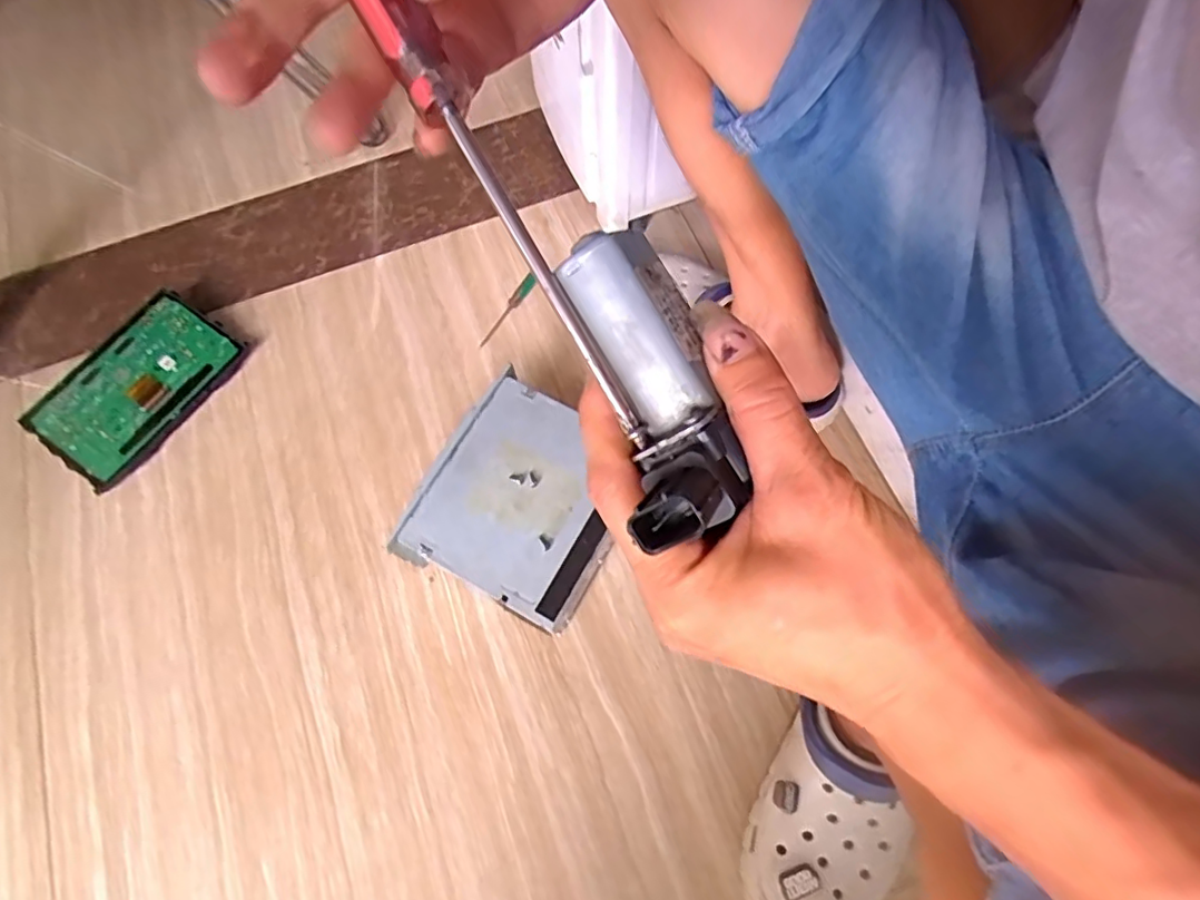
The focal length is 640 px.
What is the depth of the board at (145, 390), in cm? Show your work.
Edges: (61, 459), (213, 322)
True size across the line of sight ≈ 20.5 cm
Apparent size = √((213 - 61)² + (459 - 322)²) = 205 px
Distance from the camera = focal length × true size / apparent size = 640 × 20.5 / 205 = 64.0 cm
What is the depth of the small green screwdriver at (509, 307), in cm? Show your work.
Edges: (534, 274), (480, 347)
True size across the line of sight ≈ 10.1 cm
Apparent size = √((534 - 480)² + (347 - 274)²) = 91 px
Distance from the camera = focal length × true size / apparent size = 640 × 10.1 / 91 = 71.0 cm
